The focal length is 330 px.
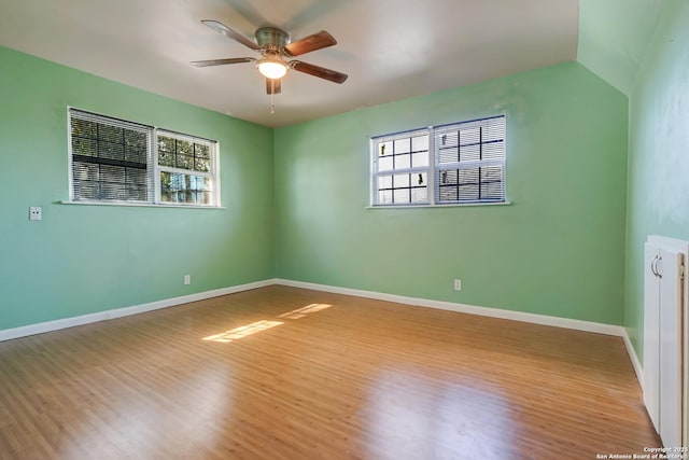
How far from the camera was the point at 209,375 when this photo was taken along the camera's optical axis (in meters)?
2.36

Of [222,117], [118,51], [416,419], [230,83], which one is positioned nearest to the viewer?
[416,419]

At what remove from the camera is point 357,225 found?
4.84 metres

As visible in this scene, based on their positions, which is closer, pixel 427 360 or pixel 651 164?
pixel 651 164

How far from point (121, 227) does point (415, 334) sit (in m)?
3.51

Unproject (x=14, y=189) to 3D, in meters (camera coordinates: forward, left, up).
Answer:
(3.09, 3.10, 0.38)

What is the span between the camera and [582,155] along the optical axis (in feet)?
10.6

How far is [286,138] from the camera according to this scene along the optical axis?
5.60 metres

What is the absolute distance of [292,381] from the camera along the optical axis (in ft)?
7.42

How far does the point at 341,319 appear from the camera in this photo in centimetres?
372

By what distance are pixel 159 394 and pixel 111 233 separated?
2.44m

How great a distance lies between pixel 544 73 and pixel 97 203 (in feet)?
16.3

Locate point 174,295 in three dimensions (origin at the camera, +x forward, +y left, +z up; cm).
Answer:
(435, 224, -87)

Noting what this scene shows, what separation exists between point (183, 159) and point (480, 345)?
13.9ft

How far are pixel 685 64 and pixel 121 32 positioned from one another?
3.71 m

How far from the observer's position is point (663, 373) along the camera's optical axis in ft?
4.99

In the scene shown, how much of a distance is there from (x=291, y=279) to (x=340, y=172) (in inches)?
79.3

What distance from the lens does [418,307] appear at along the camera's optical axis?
4.20 metres

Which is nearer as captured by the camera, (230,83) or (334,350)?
(334,350)

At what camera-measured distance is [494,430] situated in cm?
172

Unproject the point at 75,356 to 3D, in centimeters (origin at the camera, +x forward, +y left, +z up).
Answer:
(270, 221, -103)

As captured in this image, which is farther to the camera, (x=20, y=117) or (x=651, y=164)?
(x=20, y=117)

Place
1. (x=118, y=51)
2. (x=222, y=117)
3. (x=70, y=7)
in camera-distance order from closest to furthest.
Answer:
(x=70, y=7) < (x=118, y=51) < (x=222, y=117)
